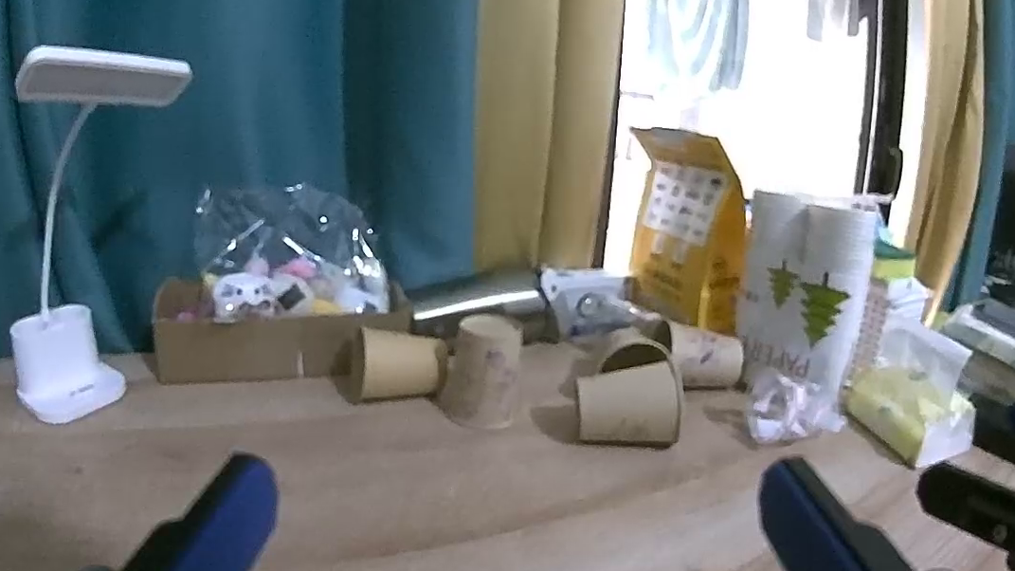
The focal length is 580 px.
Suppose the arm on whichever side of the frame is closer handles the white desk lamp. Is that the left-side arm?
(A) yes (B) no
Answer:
(A) yes
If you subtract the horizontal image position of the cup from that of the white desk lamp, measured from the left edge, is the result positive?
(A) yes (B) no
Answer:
(B) no
